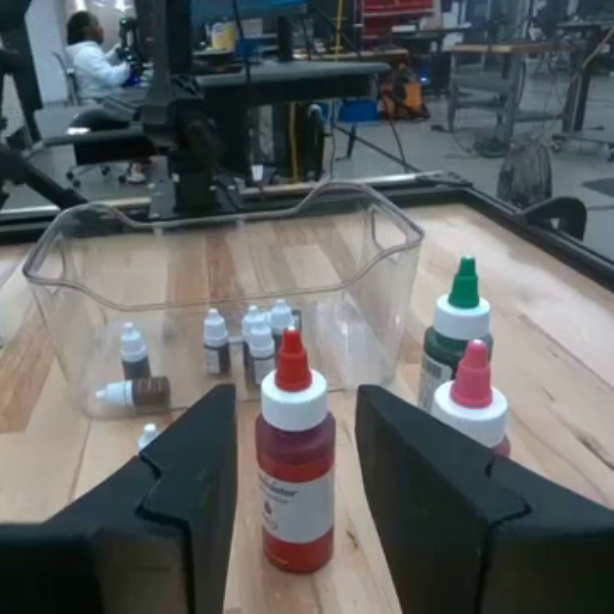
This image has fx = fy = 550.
**How far does the hand have to reach forward to get level with the red bottle near (297, 425) (cm)? Round it. Number only.**
9

**What's the left-right and up-down distance between where the gripper is pointing and the red bottle near (297, 425) (cm)? Round it.**
right by 1, down by 7

**how far forward must the claw go to be level with the cap near (294, 367)
Measure in cm. Round it. Number only.**
10

